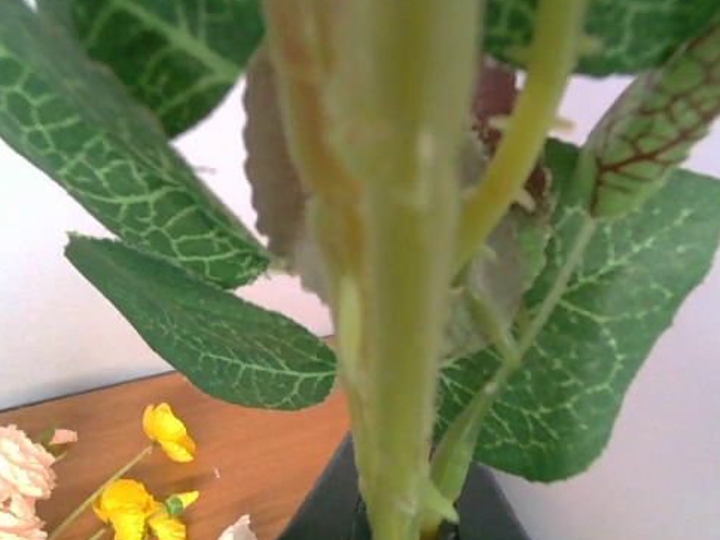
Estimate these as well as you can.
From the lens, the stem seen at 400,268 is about 5.8 cm away.
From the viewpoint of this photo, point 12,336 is 55.4 cm away.
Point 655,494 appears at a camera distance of 38.6 cm.
